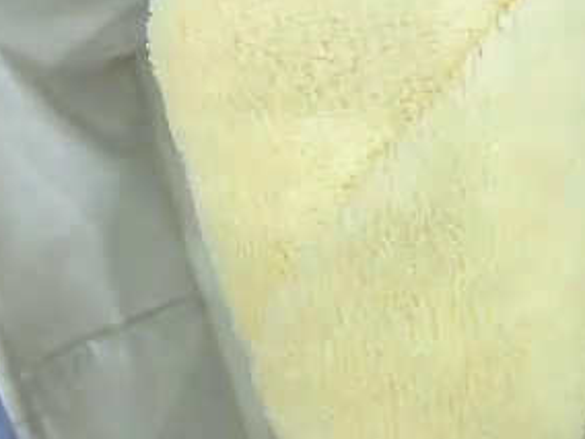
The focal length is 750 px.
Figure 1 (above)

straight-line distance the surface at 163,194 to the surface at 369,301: 267 millimeters
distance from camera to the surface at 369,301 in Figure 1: 96 millimeters
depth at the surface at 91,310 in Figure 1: 304 millimeters
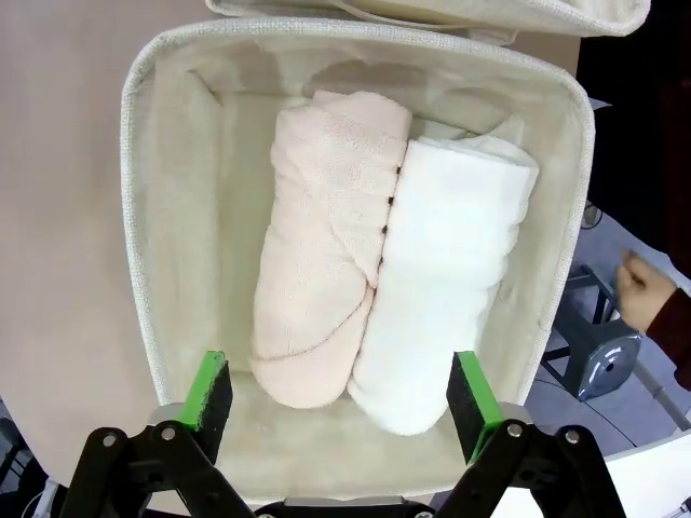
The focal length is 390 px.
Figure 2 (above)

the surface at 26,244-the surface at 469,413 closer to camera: the surface at 469,413
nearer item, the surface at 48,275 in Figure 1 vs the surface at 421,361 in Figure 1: the surface at 421,361 in Figure 1
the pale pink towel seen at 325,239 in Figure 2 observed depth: 215 millimeters
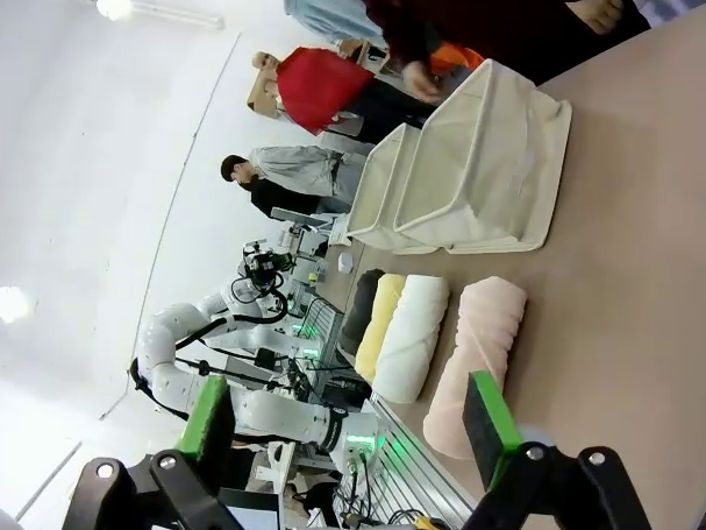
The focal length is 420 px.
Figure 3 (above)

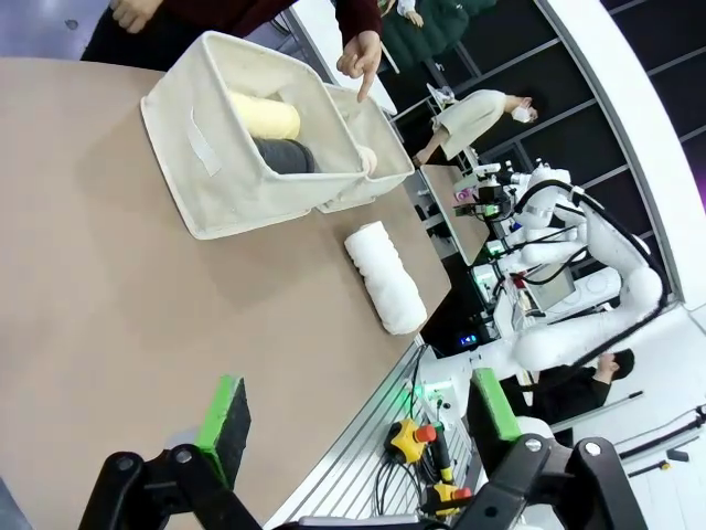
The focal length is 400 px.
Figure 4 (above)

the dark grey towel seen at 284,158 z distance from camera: 551 millimeters
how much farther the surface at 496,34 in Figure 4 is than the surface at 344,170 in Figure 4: 3331 millimeters
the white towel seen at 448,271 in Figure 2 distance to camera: 220 millimeters
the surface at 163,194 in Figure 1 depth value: 352 millimeters
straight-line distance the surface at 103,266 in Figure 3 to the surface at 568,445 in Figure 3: 5192 millimeters
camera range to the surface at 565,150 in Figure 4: 4034 millimeters
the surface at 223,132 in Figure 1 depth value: 99 millimeters
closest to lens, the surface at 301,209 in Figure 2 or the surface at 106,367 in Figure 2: the surface at 301,209 in Figure 2
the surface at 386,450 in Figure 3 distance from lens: 1039 millimeters
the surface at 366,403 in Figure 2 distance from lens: 275 millimeters
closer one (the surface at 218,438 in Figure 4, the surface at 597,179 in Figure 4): the surface at 218,438 in Figure 4
